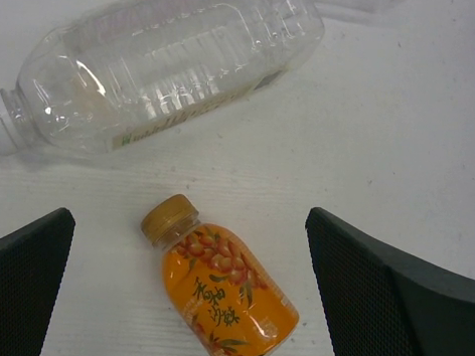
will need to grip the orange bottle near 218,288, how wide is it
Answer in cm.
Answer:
around 5.9 centimeters
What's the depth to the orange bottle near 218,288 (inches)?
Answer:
around 9.4 inches
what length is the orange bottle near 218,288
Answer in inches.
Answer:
around 4.5 inches
